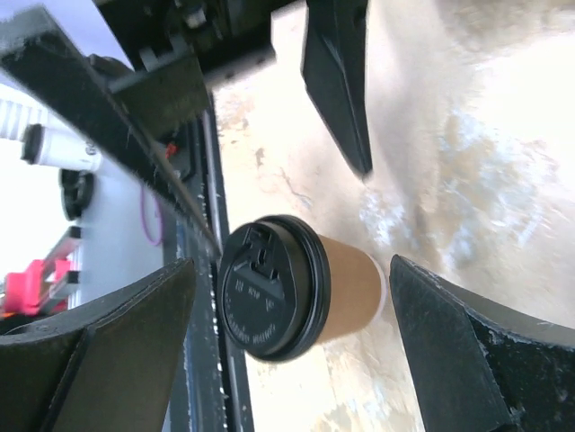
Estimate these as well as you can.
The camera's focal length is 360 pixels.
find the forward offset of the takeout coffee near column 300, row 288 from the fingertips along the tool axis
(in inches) Around 0.4 inches
